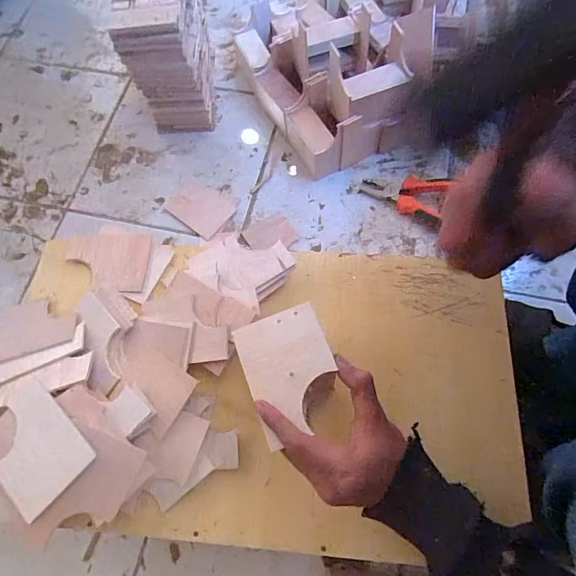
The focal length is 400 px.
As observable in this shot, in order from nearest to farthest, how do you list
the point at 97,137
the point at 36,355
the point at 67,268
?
the point at 36,355
the point at 67,268
the point at 97,137

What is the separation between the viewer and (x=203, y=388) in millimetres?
411

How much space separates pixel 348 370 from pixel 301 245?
1.091 ft

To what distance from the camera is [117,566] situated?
1.577 ft

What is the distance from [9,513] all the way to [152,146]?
1.878ft

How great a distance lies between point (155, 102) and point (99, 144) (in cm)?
14.1

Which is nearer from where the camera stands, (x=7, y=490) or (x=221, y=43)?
(x=7, y=490)

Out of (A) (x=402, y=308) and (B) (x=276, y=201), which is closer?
(A) (x=402, y=308)

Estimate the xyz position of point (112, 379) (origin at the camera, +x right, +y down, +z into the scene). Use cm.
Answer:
(-17.7, 9.2, 40.8)

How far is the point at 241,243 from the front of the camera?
63.0 centimetres

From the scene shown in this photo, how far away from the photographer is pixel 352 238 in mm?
627

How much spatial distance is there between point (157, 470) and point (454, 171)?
1.966 feet

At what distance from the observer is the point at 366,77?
574 mm

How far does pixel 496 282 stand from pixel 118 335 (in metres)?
0.409

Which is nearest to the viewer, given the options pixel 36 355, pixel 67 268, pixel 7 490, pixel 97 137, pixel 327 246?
pixel 7 490

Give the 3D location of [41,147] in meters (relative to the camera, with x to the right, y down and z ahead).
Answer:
(-0.436, -0.249, 0.718)

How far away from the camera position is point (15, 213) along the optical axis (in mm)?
673

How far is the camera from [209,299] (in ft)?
1.373

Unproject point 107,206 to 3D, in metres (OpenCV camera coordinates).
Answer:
(-0.299, -0.134, 0.672)

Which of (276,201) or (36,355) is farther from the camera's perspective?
(276,201)

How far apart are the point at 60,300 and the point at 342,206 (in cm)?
41.8

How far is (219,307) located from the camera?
0.414 m

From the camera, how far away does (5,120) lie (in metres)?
0.738
